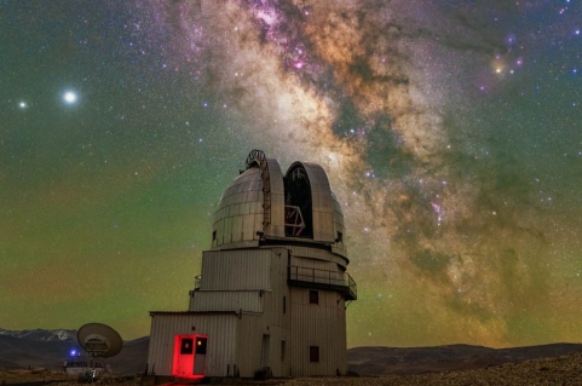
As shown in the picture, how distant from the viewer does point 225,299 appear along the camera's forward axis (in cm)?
2713

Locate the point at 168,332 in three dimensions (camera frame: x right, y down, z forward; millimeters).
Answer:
(-5712, 6510, 24803)

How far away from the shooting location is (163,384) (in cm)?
2302

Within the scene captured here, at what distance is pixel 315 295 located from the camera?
31.8 meters

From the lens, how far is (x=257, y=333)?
25.9 m

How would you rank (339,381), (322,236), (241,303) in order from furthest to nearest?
1. (322,236)
2. (241,303)
3. (339,381)

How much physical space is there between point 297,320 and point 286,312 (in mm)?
1293

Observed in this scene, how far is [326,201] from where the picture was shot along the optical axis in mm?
33457

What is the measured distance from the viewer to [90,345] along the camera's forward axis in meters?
37.5

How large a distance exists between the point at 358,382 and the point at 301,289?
11.1 m

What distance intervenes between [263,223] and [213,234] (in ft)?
15.6

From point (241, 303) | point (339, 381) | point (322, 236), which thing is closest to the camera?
point (339, 381)

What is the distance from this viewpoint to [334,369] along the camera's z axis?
31954 mm

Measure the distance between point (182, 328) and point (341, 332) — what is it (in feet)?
38.9

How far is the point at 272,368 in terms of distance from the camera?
26969 mm

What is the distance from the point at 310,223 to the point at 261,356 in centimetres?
955

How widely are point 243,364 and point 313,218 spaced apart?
1095cm

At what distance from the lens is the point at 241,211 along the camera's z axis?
3228 cm

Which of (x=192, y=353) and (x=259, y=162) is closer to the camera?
(x=192, y=353)

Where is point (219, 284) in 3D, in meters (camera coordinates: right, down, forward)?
(-3.93, 5.06, 29.25)

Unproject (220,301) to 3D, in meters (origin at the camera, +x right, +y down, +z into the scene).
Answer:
(-3.58, 5.55, 27.12)

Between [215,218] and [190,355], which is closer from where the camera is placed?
[190,355]

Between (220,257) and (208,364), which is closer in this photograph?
(208,364)
